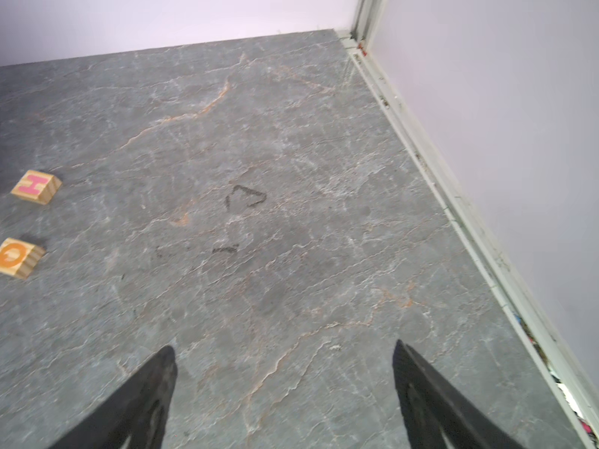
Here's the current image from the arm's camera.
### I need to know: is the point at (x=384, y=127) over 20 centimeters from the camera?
Yep.

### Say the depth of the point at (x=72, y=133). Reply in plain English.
Around 30.5 centimeters.

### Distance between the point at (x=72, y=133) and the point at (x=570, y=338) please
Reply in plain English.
Just about 62.1 centimeters.

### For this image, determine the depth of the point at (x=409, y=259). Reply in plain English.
Looks like 29.6 centimeters.

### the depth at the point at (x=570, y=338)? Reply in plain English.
28.8 centimeters or so.

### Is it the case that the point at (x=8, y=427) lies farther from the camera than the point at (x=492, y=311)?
Nope.

